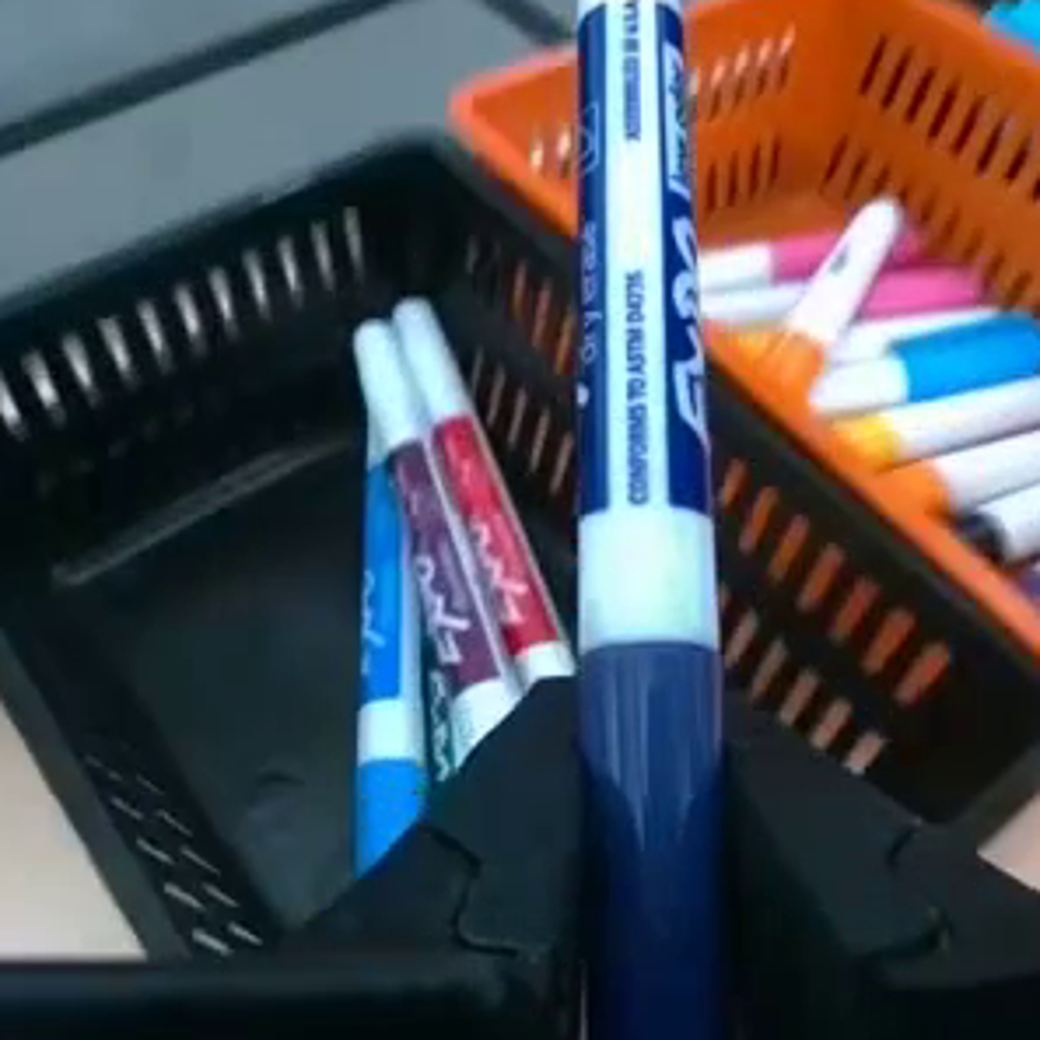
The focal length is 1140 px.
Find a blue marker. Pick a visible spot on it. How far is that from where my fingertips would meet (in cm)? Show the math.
Where the fingertips would meet: pixel (641, 737), depth ≈ 11.0 cm
Blue marker: pixel (649, 674), depth ≈ 8.2 cm
Forward = object depth − fingertip depth = 8.2 − 11.0 = -2.8 cm
Right of the fingertips ≈ -0.2 cm
Down from the fingertips ≈ -0.9 cm
Straight-line distance = √(forward² + right² + down²) = √((-2.8)² + (-0.2)² + (-0.9)²) = 2.9 cm
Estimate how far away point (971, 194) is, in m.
0.25
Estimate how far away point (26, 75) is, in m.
1.72
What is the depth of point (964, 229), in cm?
25.1
